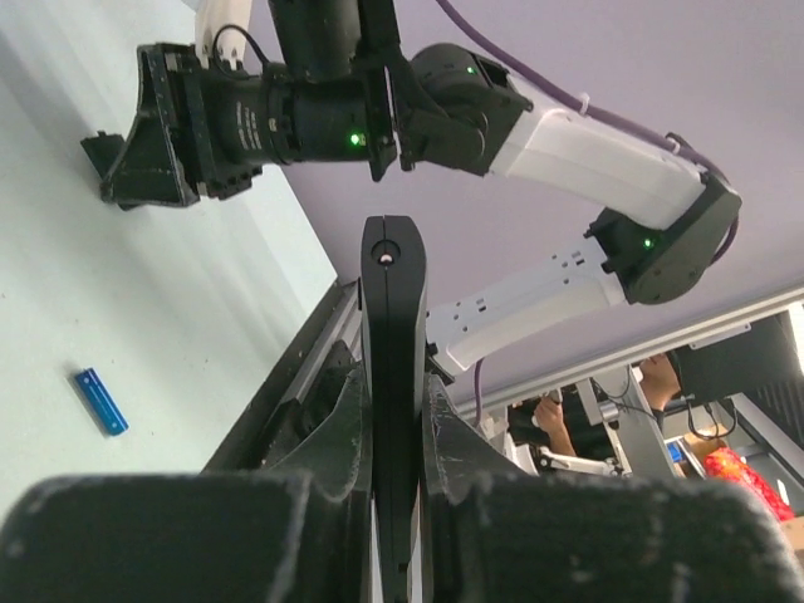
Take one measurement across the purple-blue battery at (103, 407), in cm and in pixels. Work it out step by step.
Actual size ≈ 4.3 cm
Edges: (82, 372), (120, 434)
Size in the image = √((120 − 82)² + (434 − 372)²) = 73 px
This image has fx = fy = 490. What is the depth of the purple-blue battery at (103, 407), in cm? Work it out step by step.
Distance = focal length × actual size / size in the image = 490 × 4.3 / 73 = 28.9 cm
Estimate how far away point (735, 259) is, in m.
0.788
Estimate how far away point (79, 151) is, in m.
0.358
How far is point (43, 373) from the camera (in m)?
0.269
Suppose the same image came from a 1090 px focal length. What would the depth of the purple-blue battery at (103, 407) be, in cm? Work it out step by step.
Distance = focal length × actual size / size in the image = 1090 × 4.3 / 73 = 64.2 cm
